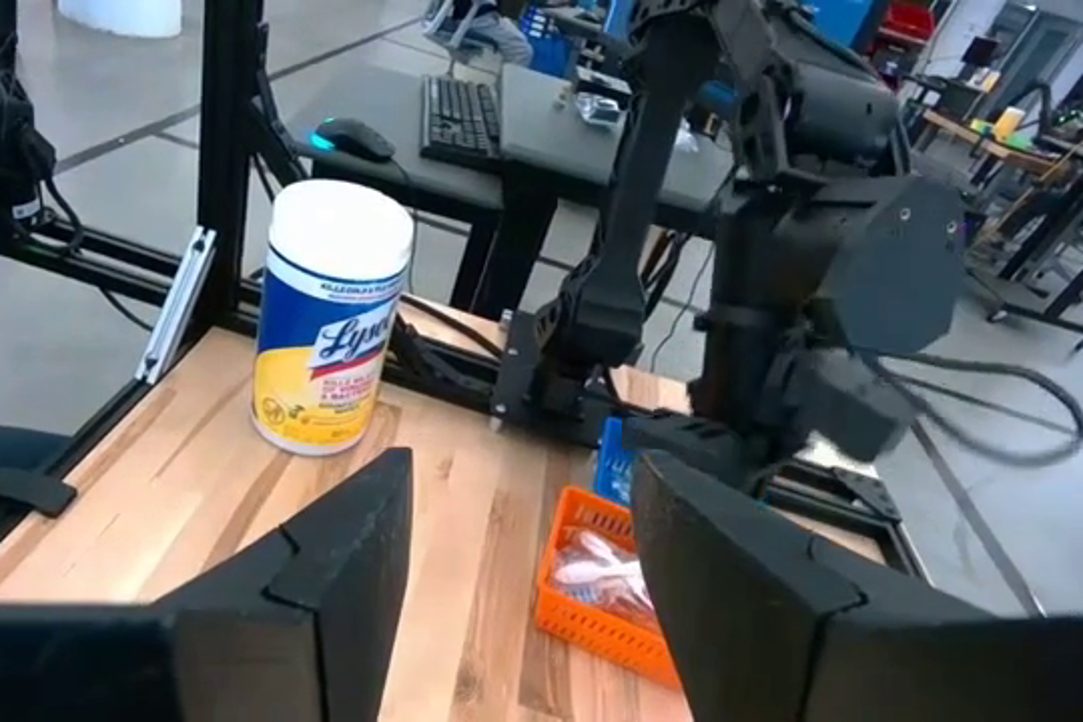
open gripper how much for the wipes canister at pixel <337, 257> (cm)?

9.8 cm

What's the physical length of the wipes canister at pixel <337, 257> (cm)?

22.5 cm

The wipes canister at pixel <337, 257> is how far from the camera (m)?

0.456 m

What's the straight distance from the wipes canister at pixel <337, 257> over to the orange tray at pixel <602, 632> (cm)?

32.1 cm

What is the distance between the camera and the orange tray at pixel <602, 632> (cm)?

45.6 cm

